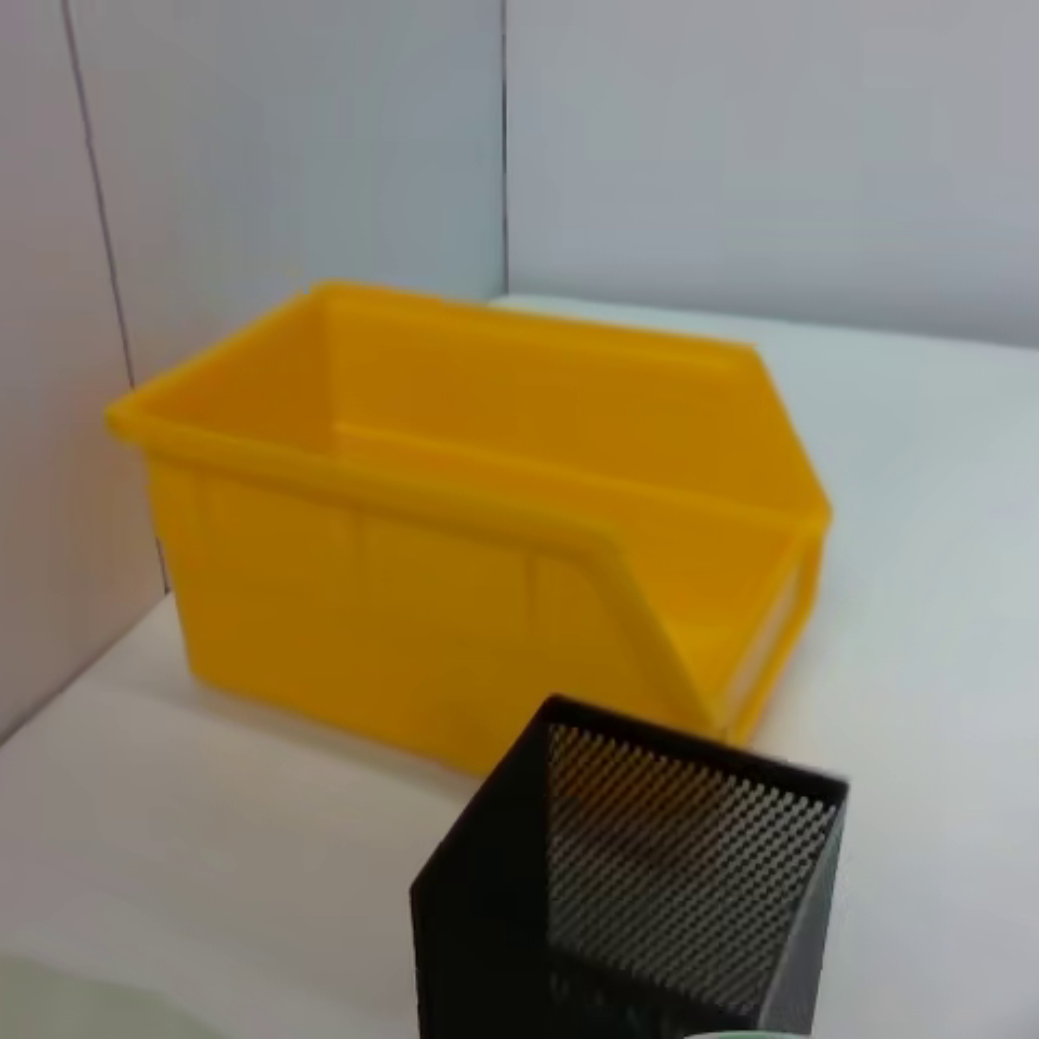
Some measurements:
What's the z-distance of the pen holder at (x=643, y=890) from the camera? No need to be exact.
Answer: approximately 34 cm
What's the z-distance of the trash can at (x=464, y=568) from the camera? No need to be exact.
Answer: approximately 41 cm
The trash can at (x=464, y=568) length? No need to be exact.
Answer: approximately 24 cm
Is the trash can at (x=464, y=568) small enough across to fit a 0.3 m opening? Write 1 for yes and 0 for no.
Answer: 1
